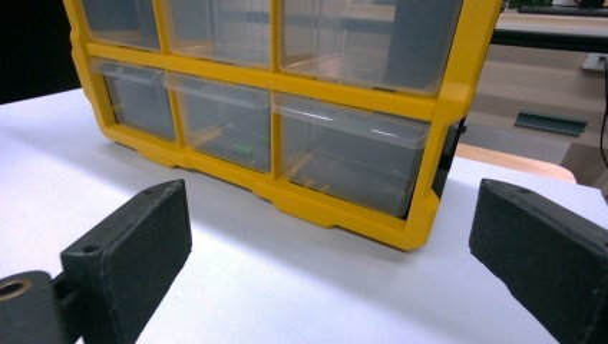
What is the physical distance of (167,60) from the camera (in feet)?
0.93

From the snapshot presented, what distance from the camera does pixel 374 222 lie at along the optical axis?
0.774 feet

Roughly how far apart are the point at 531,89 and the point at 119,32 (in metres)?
1.32

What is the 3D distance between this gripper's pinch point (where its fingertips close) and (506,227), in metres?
0.06

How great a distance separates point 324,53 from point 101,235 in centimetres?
18.1

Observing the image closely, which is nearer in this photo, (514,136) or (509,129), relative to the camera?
(509,129)

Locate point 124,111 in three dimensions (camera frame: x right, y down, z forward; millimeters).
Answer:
(-211, -72, 365)

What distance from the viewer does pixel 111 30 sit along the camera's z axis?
0.31 metres

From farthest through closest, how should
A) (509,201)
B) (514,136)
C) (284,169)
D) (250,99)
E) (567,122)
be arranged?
(514,136), (567,122), (284,169), (250,99), (509,201)

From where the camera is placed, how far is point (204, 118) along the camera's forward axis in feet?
0.99

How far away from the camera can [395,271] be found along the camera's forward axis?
8.86 inches

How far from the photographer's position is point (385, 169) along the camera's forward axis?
0.23 metres

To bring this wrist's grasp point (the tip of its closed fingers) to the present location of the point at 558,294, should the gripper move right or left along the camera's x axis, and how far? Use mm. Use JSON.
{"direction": "right", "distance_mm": 48}

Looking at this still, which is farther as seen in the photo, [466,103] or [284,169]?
[284,169]

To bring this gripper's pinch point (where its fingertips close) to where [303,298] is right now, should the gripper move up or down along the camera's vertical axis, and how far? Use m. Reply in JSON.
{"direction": "down", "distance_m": 0.077}

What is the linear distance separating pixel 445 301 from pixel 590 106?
50.94 inches

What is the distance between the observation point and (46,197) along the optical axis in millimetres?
292

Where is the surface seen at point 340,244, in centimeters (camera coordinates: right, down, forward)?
(2.9, 5.8, 24.8)

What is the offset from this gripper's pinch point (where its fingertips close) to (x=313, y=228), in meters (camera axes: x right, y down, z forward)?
(-0.001, 0.041, 0.150)

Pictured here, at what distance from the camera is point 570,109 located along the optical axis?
110.7cm

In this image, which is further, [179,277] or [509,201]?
[179,277]

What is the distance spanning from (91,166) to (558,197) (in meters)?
0.49

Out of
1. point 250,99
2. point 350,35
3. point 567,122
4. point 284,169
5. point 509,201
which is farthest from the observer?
point 567,122

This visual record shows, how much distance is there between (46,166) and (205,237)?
0.23 meters

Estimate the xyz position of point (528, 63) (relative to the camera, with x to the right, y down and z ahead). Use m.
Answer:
(0.802, -0.385, 1.102)

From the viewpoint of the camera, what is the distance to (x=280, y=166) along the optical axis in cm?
27.8

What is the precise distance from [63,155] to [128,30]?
175mm
